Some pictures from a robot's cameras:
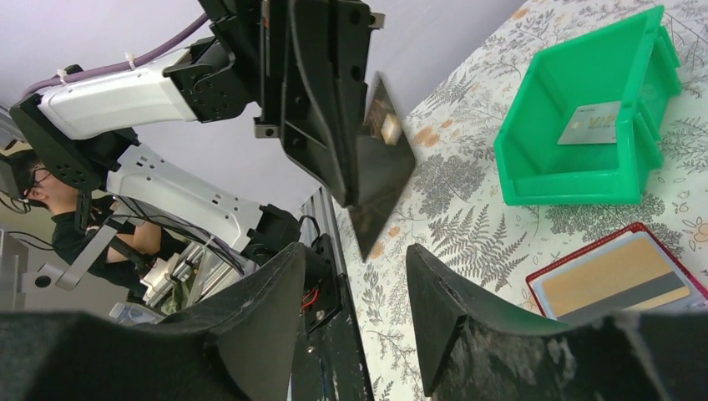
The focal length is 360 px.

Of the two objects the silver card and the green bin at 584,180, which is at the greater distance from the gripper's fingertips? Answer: The silver card.
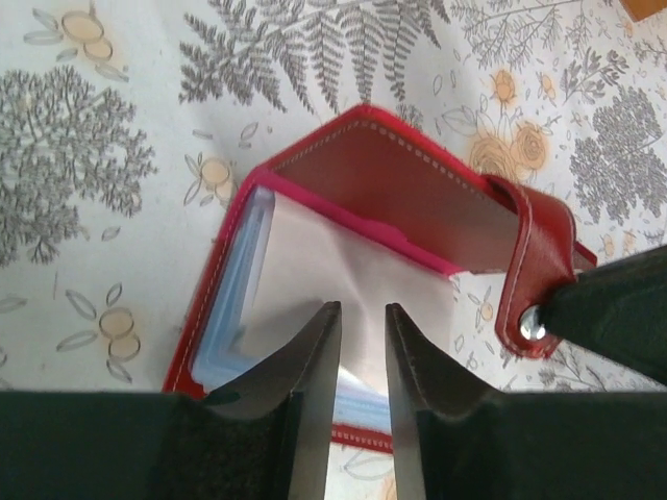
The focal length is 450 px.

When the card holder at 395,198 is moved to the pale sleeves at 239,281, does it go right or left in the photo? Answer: Left.
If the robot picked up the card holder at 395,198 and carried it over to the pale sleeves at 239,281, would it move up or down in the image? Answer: Down.
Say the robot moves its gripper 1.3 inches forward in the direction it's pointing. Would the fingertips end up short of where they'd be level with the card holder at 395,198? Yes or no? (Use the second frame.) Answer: No.
